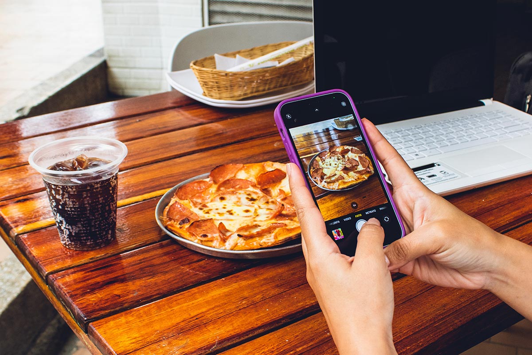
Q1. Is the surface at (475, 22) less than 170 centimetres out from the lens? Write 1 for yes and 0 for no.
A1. 1

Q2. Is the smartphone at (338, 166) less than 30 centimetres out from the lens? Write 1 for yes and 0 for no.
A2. 0

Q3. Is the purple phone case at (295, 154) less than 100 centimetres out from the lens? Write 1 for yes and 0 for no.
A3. 1

